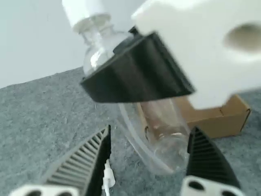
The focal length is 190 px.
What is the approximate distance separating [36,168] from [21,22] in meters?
0.31

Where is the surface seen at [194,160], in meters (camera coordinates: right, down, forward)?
(0.031, 0.030, 0.087)

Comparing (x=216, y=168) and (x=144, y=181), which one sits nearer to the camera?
(x=216, y=168)

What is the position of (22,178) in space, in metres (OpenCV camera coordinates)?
(-0.138, 0.107, 0.245)

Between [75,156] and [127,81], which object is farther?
[75,156]

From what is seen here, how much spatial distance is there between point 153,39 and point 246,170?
0.24 meters

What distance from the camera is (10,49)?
0.42 meters

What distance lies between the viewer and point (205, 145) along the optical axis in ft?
0.32

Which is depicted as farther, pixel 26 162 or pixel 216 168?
pixel 26 162

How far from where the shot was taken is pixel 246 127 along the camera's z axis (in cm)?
26.1

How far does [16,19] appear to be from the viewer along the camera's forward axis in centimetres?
39.7

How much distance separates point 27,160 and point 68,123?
0.257ft

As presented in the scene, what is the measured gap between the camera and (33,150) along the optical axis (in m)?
0.28

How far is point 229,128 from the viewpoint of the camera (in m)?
0.25

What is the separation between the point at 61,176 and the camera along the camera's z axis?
0.08 metres

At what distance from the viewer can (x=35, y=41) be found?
42.7cm

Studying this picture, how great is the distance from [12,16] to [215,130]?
443mm
